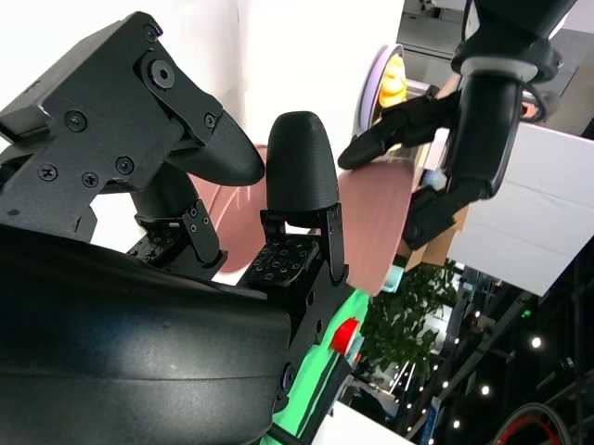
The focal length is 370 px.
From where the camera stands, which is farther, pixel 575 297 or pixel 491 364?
pixel 491 364

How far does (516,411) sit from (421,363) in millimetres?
1230

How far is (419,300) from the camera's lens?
3.10 meters

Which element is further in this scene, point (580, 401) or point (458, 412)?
point (458, 412)

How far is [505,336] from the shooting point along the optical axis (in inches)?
157.69

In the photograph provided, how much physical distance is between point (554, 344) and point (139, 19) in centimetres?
443.0

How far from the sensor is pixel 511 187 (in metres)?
1.74

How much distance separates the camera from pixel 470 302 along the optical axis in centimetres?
431.6

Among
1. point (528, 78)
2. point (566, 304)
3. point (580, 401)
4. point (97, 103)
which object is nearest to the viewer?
point (97, 103)

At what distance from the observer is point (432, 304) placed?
3.12m

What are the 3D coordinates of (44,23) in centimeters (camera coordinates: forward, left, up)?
(18.2, 12.8, 10.1)

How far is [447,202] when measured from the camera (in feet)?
0.92

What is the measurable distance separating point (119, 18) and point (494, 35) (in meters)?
0.24

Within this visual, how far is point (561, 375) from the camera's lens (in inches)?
128.51

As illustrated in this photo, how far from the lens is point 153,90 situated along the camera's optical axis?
77mm

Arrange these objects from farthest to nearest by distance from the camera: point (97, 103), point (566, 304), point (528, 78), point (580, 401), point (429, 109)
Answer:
point (566, 304) → point (580, 401) → point (429, 109) → point (528, 78) → point (97, 103)

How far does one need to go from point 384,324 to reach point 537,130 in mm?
2000

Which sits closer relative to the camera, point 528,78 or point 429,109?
point 528,78

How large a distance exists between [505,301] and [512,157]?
9.824 ft

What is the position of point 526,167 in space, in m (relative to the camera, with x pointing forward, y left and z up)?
(1.653, -1.036, 0.264)

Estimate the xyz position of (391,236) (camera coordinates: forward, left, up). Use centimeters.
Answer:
(28.3, -7.1, -0.9)

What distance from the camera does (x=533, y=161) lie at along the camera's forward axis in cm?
163.0

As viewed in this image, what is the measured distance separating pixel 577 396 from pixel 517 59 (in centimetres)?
379.2
